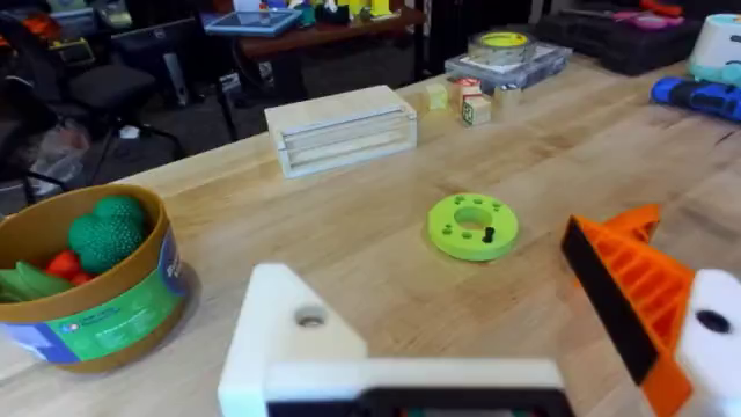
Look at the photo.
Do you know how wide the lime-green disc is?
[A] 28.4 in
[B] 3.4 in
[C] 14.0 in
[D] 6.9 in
[B] 3.4 in

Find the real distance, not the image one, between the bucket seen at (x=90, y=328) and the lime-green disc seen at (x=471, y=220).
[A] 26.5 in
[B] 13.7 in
[B] 13.7 in

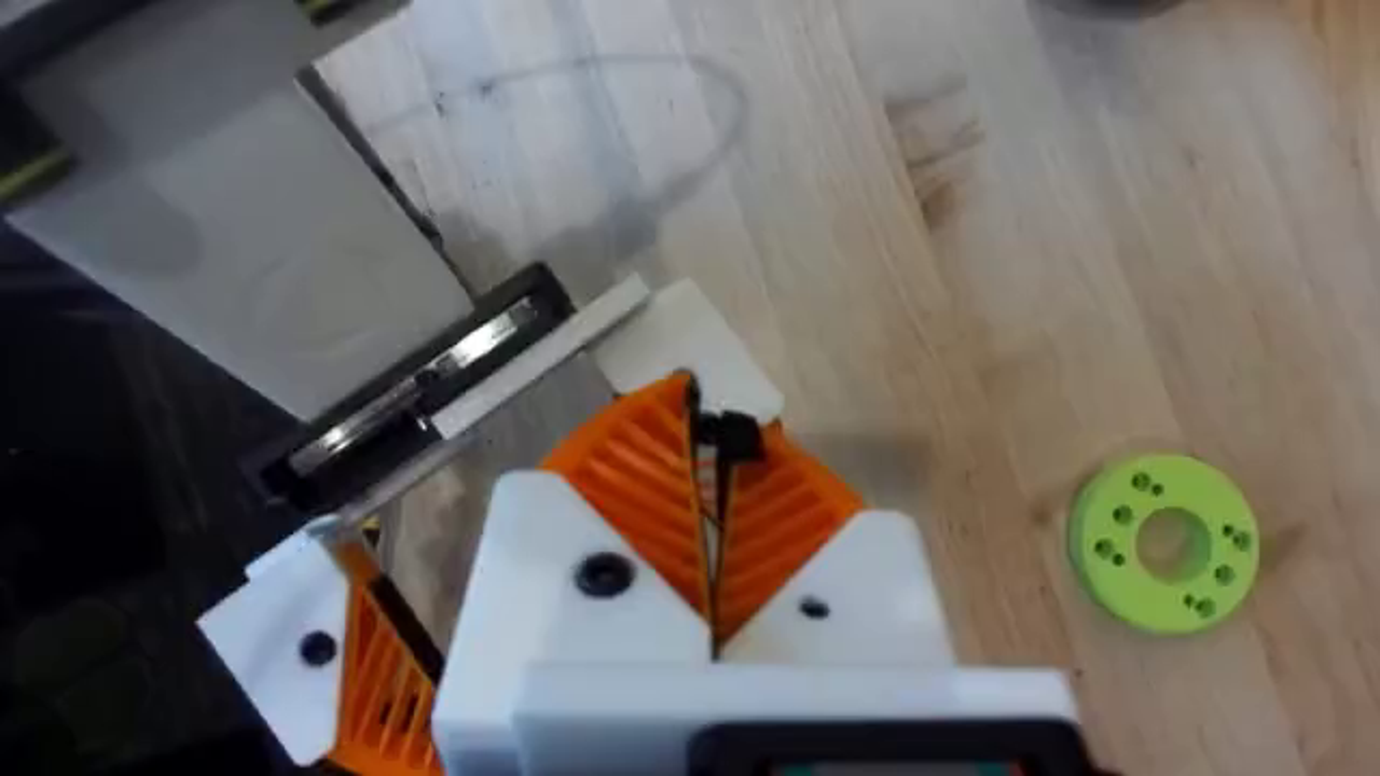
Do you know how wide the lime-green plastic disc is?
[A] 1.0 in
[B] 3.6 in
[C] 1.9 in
[B] 3.6 in

